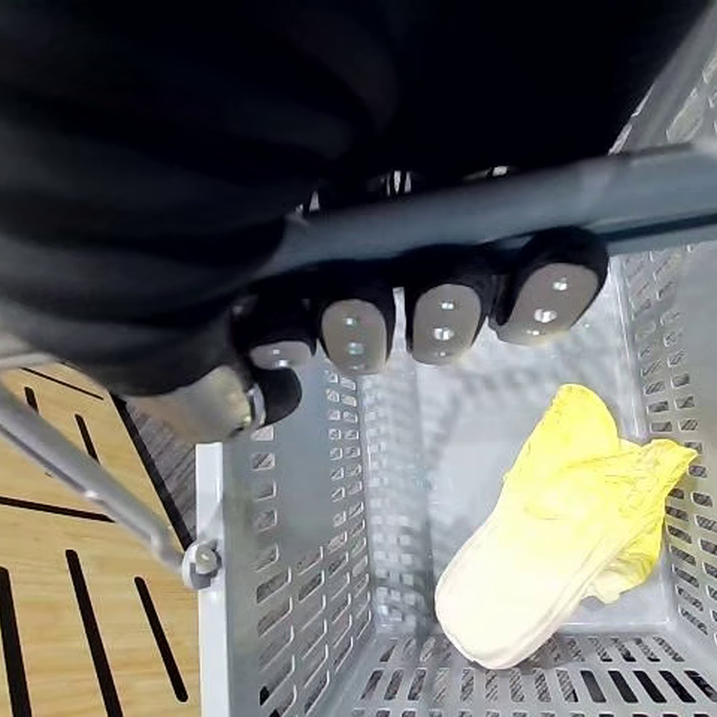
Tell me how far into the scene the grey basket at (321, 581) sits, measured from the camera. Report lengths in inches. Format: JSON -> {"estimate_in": 10.7}
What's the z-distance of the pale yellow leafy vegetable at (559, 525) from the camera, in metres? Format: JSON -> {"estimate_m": 0.279}
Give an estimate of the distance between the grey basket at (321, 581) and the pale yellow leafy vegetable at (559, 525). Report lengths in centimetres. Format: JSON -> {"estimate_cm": 14.9}
